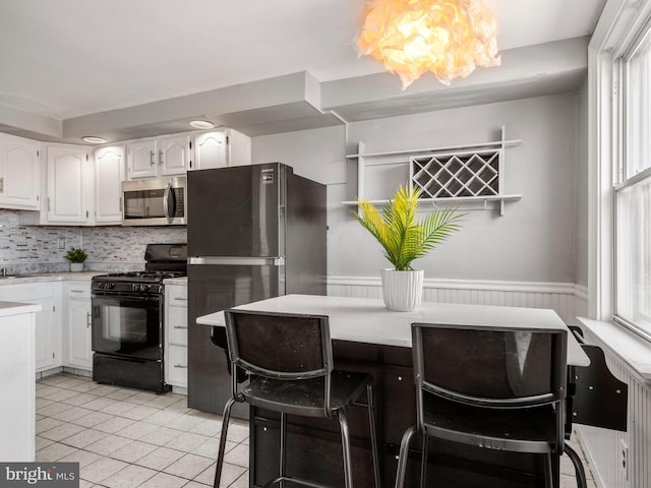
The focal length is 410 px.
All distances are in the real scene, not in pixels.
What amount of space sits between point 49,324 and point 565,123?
454cm

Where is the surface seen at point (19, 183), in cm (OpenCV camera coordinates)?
(-282, -56, 375)

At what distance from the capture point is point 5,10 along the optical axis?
2.14 meters

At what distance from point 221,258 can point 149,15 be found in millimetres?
1507

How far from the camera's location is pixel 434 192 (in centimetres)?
314

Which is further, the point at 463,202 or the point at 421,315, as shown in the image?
the point at 463,202

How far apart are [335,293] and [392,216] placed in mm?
1830

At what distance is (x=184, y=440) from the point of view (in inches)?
99.3

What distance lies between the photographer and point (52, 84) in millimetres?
3121

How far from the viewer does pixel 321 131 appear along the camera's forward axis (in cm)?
355

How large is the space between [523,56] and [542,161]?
2.41ft

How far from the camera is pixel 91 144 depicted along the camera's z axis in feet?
13.6

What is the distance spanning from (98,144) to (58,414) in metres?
2.56

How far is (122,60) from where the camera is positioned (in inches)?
107

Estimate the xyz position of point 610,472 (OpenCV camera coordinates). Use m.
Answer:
(1.26, 1.01, 1.80)

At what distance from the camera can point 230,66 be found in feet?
9.26

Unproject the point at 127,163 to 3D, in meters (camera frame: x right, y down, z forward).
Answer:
(-1.90, -0.78, 3.90)

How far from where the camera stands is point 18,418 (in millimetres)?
1848

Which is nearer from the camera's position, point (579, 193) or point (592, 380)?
point (592, 380)

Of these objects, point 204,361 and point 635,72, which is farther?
point 204,361

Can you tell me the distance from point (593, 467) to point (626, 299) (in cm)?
89

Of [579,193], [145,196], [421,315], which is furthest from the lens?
[145,196]

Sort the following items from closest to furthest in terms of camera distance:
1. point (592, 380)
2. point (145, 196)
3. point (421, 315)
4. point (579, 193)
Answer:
point (592, 380) < point (421, 315) < point (579, 193) < point (145, 196)
